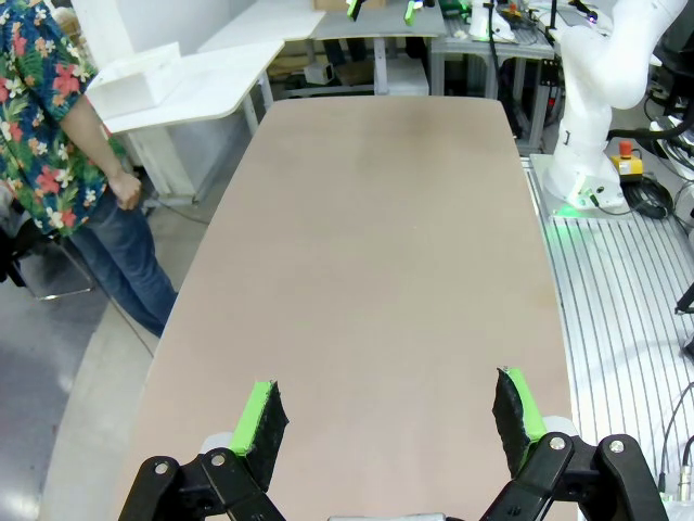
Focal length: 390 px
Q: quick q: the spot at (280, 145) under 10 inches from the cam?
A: no
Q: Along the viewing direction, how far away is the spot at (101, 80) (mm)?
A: Close to 1114 millimeters.
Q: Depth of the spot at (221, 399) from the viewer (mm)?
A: The spot at (221, 399) sits about 499 millimeters away.
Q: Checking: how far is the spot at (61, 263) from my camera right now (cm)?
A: Close to 209.1 centimeters.
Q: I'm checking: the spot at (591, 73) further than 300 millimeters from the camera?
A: yes
